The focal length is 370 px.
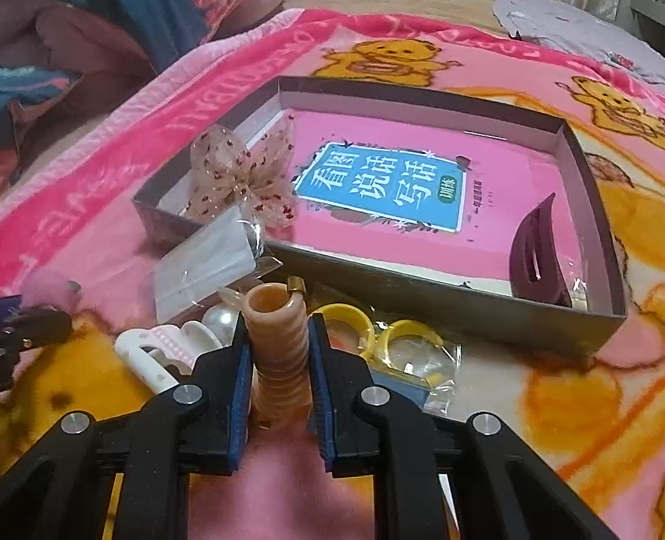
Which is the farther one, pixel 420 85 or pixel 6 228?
pixel 420 85

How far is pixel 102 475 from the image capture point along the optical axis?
0.055 m

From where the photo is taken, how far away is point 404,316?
0.187 metres

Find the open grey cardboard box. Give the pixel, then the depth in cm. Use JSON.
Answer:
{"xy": [595, 224], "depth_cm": 20.4}

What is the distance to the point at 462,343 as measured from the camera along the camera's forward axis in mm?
184

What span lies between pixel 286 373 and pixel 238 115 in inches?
10.72

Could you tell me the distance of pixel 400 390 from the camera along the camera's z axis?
13.7 cm

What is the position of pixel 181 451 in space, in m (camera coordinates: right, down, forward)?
(-0.028, 0.036, 0.061)

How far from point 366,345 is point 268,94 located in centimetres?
28.6

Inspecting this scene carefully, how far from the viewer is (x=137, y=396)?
0.524 feet

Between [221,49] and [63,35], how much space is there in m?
0.272

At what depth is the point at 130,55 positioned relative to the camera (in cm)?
43.1

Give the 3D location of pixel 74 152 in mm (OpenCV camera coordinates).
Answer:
(-297, -133, 334)

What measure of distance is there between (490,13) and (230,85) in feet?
2.836

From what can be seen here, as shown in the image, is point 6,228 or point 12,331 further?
point 6,228

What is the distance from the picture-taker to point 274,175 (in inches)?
9.85

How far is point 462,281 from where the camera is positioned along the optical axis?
0.687ft

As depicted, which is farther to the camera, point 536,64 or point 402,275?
point 536,64

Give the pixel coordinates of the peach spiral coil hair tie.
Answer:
(281, 337)
